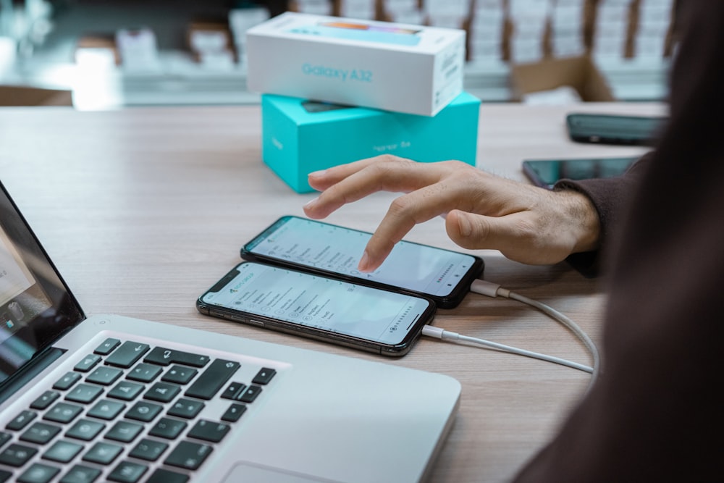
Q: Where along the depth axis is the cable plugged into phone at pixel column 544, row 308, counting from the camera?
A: roughly 25.9 inches
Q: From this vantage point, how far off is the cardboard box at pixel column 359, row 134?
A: roughly 33.0 inches
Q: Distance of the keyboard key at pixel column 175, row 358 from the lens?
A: roughly 22.6 inches
